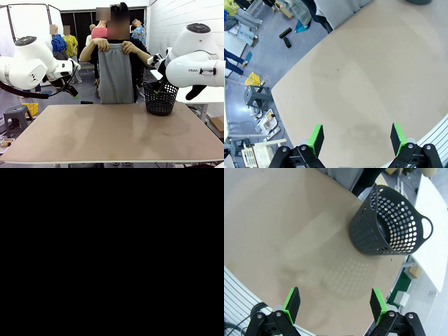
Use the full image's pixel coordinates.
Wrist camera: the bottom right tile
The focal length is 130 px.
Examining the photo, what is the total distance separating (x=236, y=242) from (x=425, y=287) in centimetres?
182.2

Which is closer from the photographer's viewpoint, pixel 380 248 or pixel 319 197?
pixel 380 248

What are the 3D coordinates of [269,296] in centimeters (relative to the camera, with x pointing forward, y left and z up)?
(37.8, 22.9, -14.5)

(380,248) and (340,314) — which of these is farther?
(340,314)

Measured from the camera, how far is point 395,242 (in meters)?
0.51

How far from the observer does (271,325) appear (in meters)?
0.08

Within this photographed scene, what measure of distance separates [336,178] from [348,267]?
0.41 metres

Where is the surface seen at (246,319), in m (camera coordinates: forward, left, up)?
(0.430, 0.424, -0.303)

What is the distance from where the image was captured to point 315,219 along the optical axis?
0.47 meters

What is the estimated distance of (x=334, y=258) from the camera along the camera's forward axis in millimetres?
475

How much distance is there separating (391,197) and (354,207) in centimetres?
18.1

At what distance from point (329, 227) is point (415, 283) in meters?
1.57

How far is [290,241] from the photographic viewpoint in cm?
43.1

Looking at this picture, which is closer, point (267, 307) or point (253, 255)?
point (253, 255)

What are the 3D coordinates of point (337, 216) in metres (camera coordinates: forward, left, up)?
(0.507, -0.007, 0.157)

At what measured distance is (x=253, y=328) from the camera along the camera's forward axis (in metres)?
0.07

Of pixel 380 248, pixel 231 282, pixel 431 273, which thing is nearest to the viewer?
pixel 380 248

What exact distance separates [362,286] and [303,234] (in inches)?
12.19

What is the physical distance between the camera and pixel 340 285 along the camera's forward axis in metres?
0.47

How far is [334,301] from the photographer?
45.1 centimetres

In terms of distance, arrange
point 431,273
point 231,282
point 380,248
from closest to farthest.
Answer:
1. point 380,248
2. point 231,282
3. point 431,273

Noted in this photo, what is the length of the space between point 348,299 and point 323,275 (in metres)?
0.14

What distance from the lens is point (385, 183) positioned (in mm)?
1866
